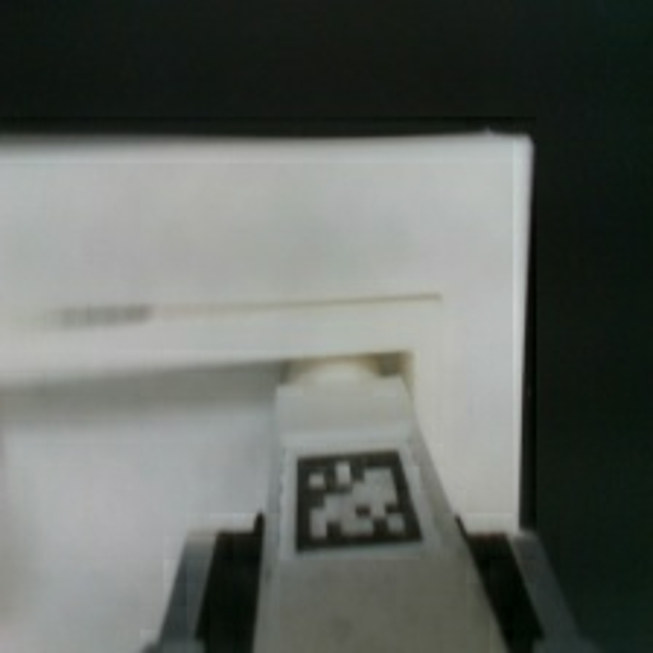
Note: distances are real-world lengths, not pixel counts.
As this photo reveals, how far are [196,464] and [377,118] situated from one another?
0.267 ft

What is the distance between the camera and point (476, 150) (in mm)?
108

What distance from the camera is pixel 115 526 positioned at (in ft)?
0.479

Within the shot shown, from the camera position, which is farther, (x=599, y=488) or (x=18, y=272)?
(x=599, y=488)

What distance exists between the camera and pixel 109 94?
129mm

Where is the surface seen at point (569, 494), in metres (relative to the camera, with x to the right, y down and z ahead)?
(0.078, 0.032, 0.151)

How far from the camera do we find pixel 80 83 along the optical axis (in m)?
0.129

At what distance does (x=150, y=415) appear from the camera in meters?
0.142

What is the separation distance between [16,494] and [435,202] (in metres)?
0.136

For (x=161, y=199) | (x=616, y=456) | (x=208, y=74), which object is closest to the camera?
(x=161, y=199)

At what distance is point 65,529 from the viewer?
0.478ft

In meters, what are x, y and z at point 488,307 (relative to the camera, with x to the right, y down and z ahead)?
(0.038, -0.002, 0.113)

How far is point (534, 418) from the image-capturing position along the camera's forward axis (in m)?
0.147

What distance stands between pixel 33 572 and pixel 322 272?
113 millimetres

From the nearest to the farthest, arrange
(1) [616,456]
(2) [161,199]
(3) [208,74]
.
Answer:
(2) [161,199], (3) [208,74], (1) [616,456]

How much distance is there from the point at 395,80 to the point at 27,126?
0.104 metres

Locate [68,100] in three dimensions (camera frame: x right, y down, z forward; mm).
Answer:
(-73, -35, 129)

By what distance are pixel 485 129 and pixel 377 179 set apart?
0.045 metres

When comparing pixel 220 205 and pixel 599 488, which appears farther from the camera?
pixel 599 488

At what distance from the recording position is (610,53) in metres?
0.133

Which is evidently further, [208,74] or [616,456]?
[616,456]

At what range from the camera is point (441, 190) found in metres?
0.109

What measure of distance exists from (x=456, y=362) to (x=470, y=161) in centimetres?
2.8
